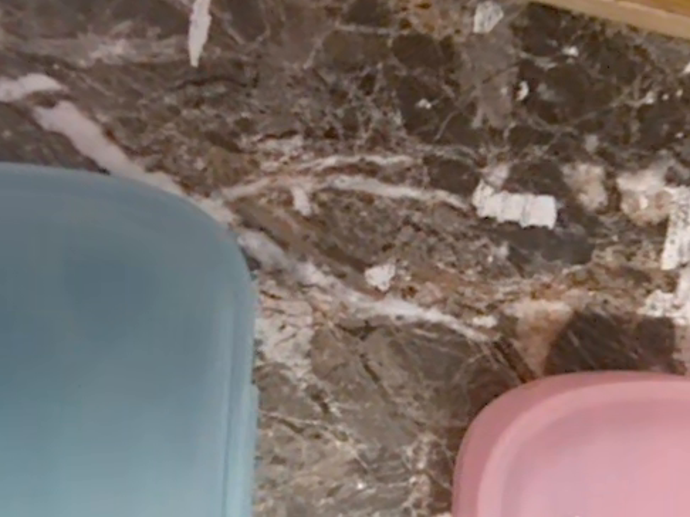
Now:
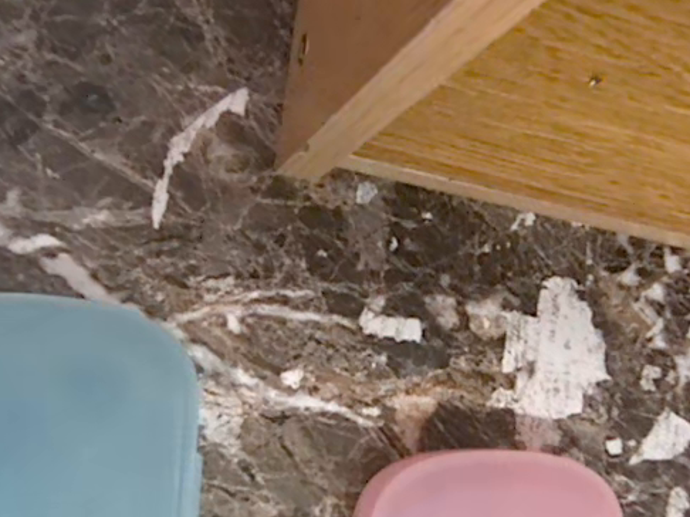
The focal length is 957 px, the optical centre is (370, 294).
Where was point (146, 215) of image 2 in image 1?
[181, 46]
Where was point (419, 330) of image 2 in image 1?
[553, 211]
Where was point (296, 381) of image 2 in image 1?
[385, 280]
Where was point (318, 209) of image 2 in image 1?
[421, 40]
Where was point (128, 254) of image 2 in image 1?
[156, 103]
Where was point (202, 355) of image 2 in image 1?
[258, 245]
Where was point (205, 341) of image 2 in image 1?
[262, 226]
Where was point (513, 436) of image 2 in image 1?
[670, 355]
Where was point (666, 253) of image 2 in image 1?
out of view
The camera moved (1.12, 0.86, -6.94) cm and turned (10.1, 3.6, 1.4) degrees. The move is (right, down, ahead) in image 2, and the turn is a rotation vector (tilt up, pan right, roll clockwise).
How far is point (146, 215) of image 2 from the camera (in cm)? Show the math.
Same point in image 1: (181, 46)
Lens distortion: small, but non-square pixels can throw off triangulation
Estimated depth ≈ 24.5 cm
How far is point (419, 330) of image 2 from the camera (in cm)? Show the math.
Same point in image 1: (553, 211)
Lens distortion: small
With the camera's turn undone = (553, 211) rotated by (-10.1, -3.6, -1.4) degrees = (491, 376)
Shift in x = 491 - 419 = 72 px
Pixels from centre = 491 - 370 = 121 px
Depth = (focal length · move right - pixels from centre · move ahead) / shift = (957 · 1.12 - 121 · (-6.94)) / 72 = (1071.84 - (-839.74)) / 72 = 1911.58 / 72 = 26.5 cm
